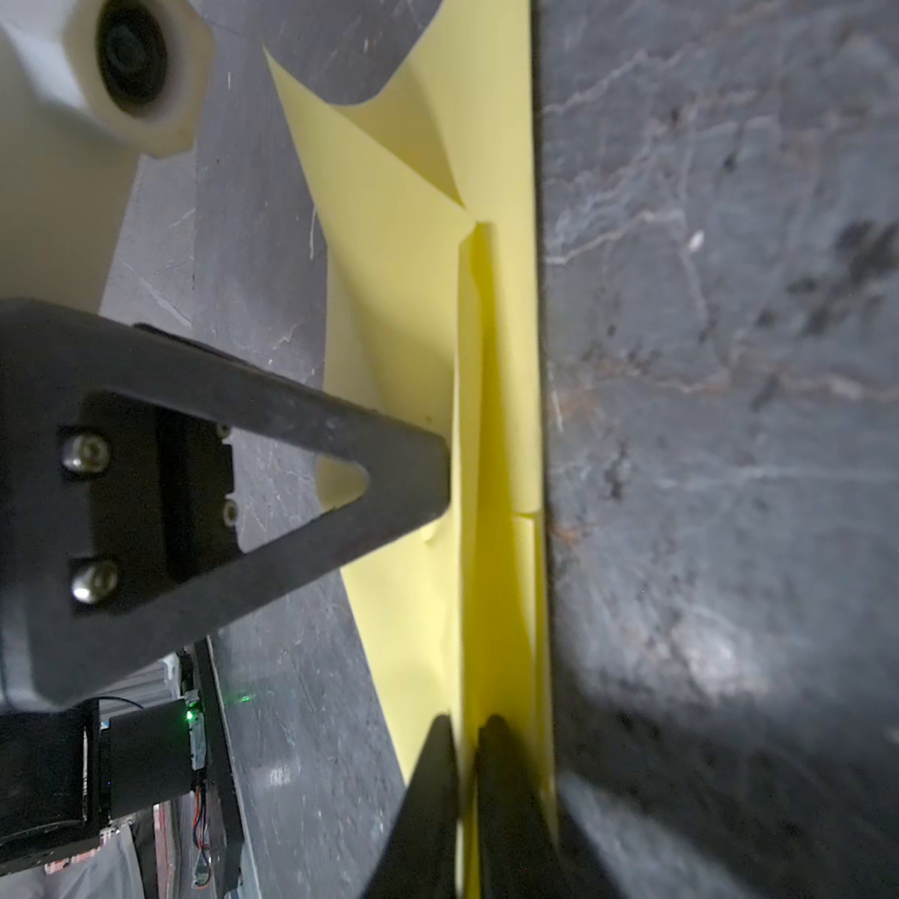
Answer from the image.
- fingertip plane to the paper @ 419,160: 2.5 in
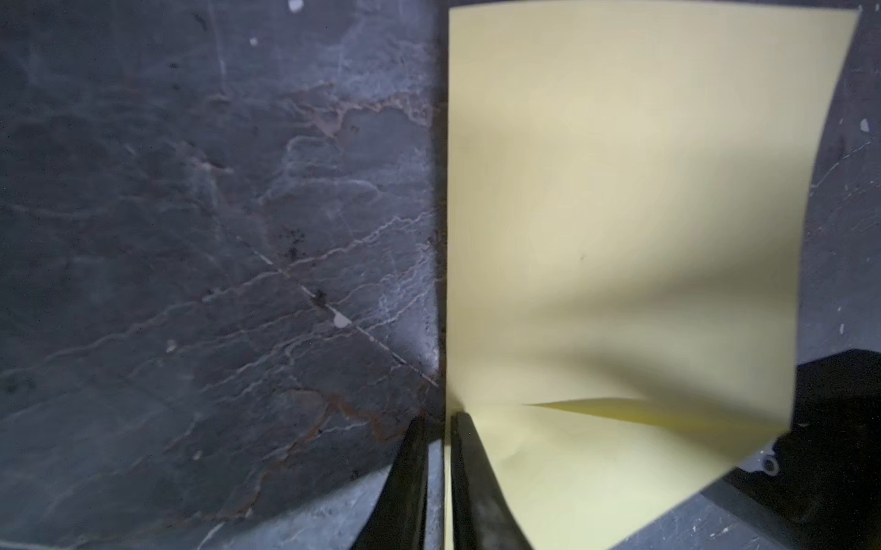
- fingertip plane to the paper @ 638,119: 1.2 in
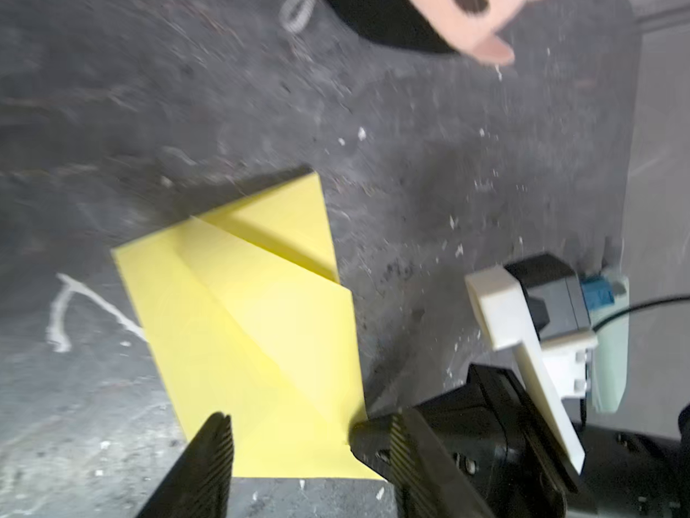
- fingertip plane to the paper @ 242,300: 3.0 in
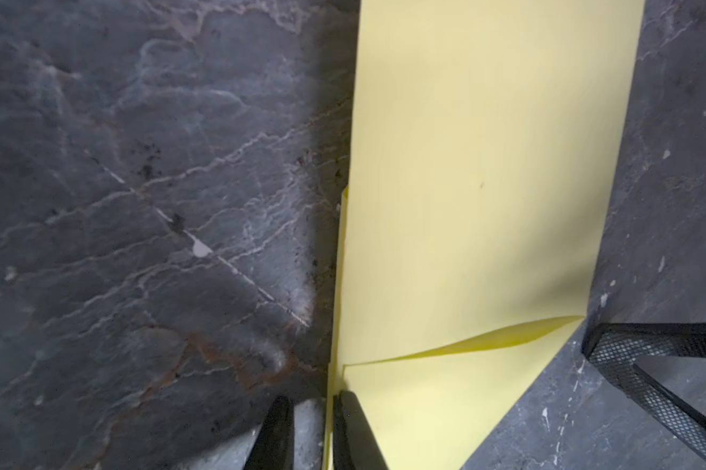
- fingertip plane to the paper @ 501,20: 1.7 in
